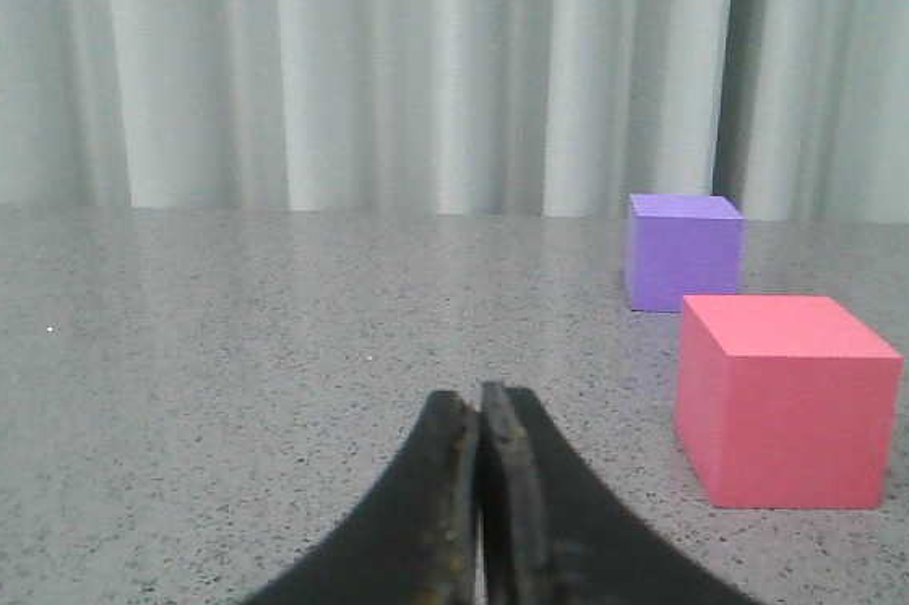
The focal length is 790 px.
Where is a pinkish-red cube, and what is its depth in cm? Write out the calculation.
Pixel: (788, 381)
Opposite edges: (677, 401), (895, 401)
Apparent size = 895 - 677 = 218 px
Actual size: about 8.1 cm
Distance from the camera = focal length * actual size / apparent size = 790 * 8.1 / 218 = 29.4 cm
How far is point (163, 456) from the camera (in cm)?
32.2
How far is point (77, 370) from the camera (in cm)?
39.9
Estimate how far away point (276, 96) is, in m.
0.715
